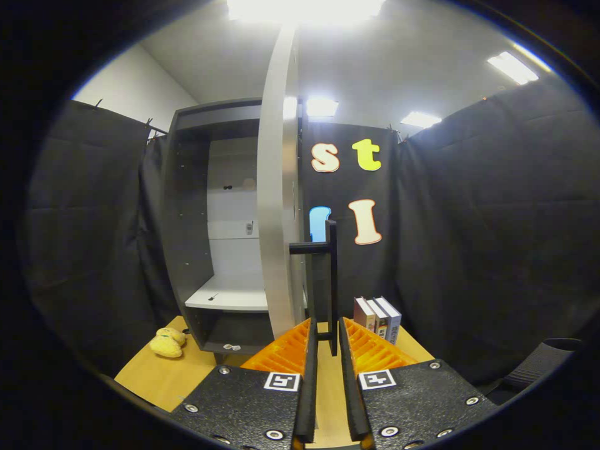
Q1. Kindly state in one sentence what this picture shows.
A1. The picture shows a fisheye view of a gripper with orange fingers at the handle of an open grey cabinet, in an area enclosed by black curtains.

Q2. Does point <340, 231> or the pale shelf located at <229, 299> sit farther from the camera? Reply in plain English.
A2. Of point <340, 231> and the pale shelf located at <229, 299>, the one sitting further away is point <340, 231>.

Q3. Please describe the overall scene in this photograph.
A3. A gripper with orange ribbed fingers and square black-and-white markers is positioned in front of an open grey cabinet with a pale interior. The cabinet stands on a wooden surface, with a yellow plush-like object on one side and a few upright books on the other. Black curtains surround the area, and colourful letters are displayed on the dark backdrop beneath bright ceiling lights.

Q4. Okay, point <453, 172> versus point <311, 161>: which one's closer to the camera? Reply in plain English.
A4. Of the two, point <453, 172> and point <311, 161>, the one nearest the camera is point <453, 172>.

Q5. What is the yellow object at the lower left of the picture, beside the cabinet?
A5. A soft, plush-like toy

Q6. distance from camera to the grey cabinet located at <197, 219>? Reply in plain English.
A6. In camera coordinates, the grey cabinet located at <197, 219> has a depth of 25.9 inches.

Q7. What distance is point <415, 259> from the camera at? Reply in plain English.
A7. The z-distance from the camera to point <415, 259> is 40.9 inches.

